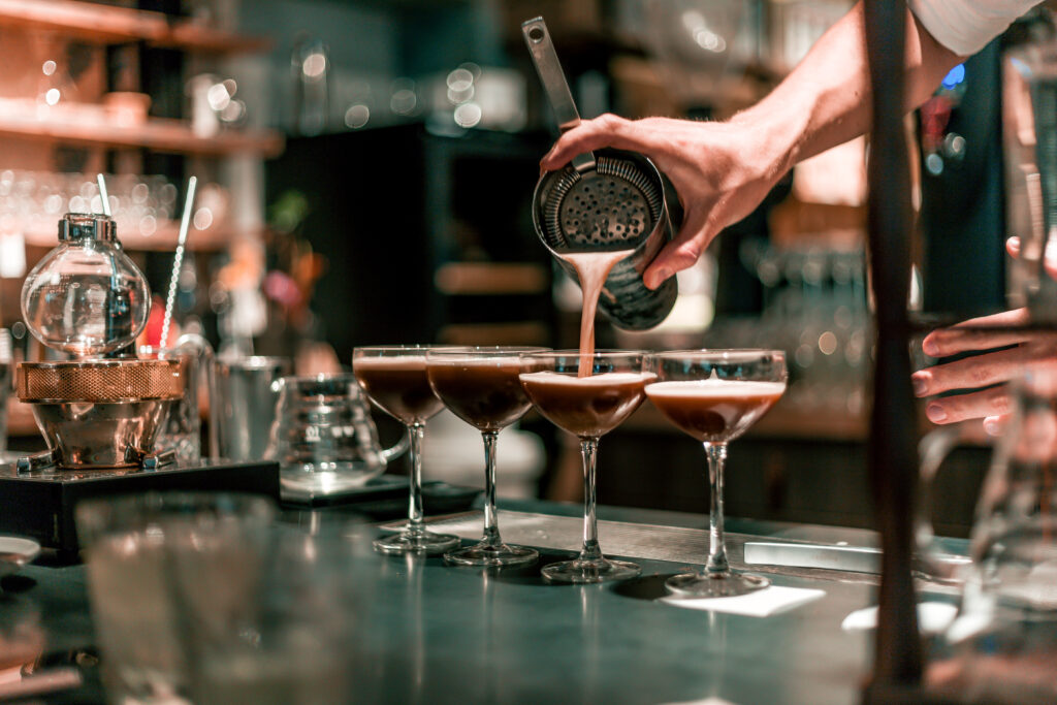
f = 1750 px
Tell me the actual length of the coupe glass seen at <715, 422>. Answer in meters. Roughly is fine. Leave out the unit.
0.15
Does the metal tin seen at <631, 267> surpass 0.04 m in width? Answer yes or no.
yes
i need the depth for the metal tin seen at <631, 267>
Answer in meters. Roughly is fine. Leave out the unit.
1.24
